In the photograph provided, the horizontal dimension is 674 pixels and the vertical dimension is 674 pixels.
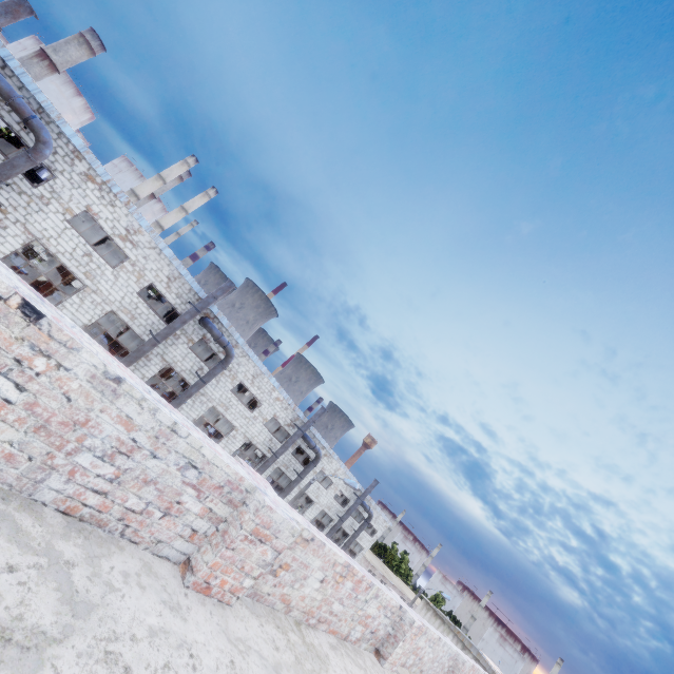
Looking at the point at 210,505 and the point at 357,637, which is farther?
the point at 357,637

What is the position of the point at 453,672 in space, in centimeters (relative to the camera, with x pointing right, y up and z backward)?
(272, -792, -795)

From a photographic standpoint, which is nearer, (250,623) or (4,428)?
(4,428)

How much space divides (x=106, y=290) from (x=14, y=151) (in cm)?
1990

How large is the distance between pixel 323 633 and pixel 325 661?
2.01 ft

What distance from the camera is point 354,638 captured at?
4757 mm

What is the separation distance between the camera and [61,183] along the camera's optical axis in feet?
52.0

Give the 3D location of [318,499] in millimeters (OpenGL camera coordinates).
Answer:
(-1970, -16160, -33487)

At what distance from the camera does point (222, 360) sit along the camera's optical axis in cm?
2222

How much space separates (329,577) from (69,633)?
302cm

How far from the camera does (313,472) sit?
3195 centimetres

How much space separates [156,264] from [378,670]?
20.0 m

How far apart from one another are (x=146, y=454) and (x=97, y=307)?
19.9 m

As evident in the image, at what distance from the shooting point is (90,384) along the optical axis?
1.92 m

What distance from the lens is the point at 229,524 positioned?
2.73m

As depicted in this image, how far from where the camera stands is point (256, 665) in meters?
2.53

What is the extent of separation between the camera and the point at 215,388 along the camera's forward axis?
23.5 meters

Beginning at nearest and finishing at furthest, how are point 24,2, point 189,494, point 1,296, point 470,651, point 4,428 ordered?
point 1,296 → point 4,428 → point 189,494 → point 24,2 → point 470,651

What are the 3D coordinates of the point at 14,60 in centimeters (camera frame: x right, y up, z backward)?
(-1322, 1128, -1376)

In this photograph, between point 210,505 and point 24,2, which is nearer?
point 210,505

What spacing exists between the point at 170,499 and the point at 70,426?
2.93 feet

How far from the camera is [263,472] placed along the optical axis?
2667cm

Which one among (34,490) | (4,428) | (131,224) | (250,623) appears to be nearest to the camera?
(4,428)
